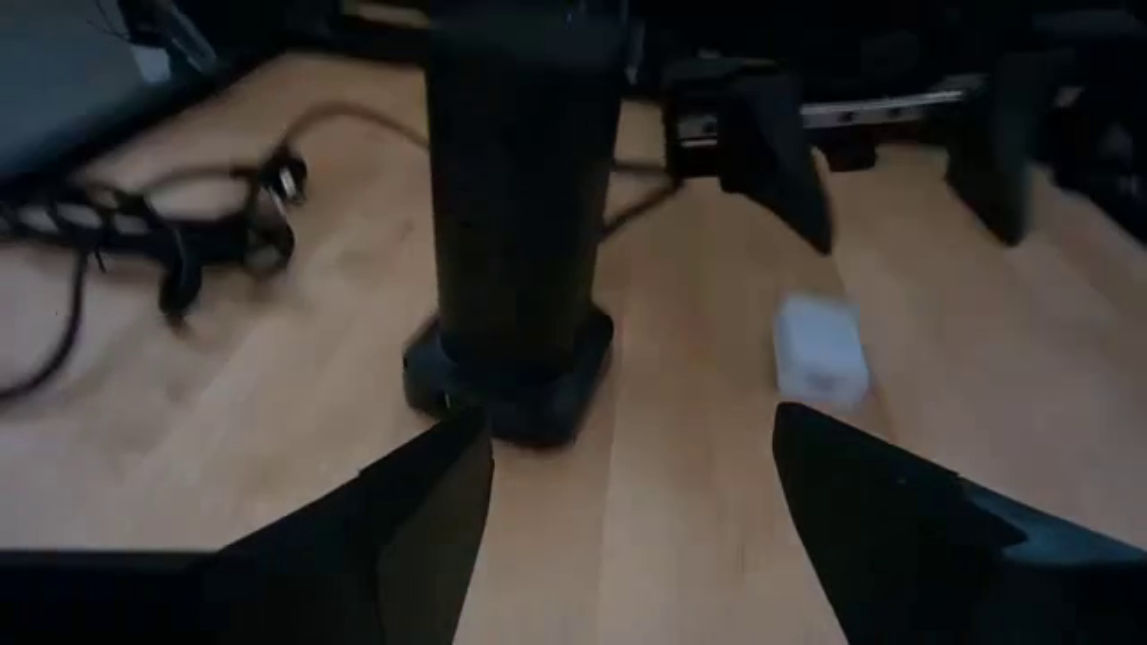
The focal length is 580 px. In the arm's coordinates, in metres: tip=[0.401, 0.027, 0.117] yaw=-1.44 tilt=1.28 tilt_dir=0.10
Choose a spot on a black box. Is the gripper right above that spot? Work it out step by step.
Black box: at (517, 214)
Going straight down, the gripper lands: below the picture
Error right in the picture ≈ -0.029 m
Error up in the picture ≈ 0.088 m
Picture right, in the arm's axes = (cos(yaw), sin(yaw)) = (cos(-1.44), sin(-1.44)) = (0.130, -0.991)
Picture up, in the arm's axes = (-sin(yaw), cos(yaw)) = (0.991, 0.130)
Move = error right · picture right + error up · picture up = -0.029 · (0.130, -0.991) + 0.088 · (0.991, 0.130) = (0.083, 0.040) m
Goal = tip + move = (0.401, 0.027) + (0.083, 0.040) = (0.484, 0.067) m
Length of the move = √(0.083² + 0.040²) = 0.092 m
Lined up (within 0.02 m)? 0.092 ≥ 0.02, so no
